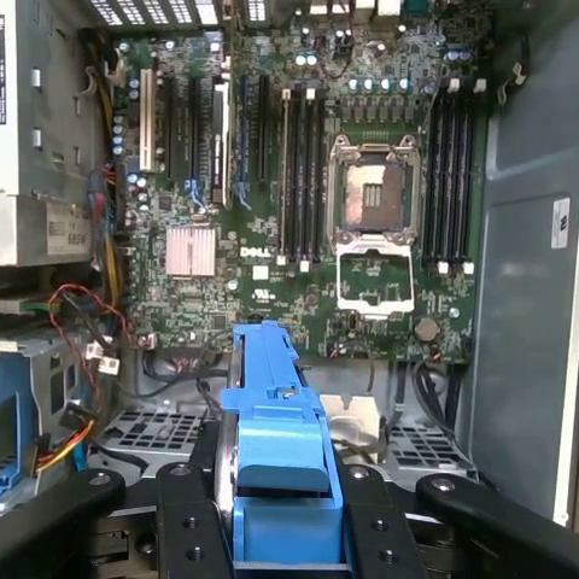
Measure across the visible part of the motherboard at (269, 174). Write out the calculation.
Actual size ≈ 32.0 cm
Edges: (118, 169), (481, 182)
Size in pixels = √((481 − 118)² + (182 − 169)²) = 363 px
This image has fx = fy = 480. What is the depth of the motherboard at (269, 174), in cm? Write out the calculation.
Distance = focal length × actual size / size in pixels = 480 × 32.0 / 363 = 42.3 cm
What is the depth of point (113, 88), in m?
0.43
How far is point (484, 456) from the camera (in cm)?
40.0
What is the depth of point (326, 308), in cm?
43.3
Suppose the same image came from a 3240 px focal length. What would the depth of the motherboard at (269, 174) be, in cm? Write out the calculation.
Distance = focal length × actual size / size in pixels = 3240 × 32.0 / 363 = 285.6 cm
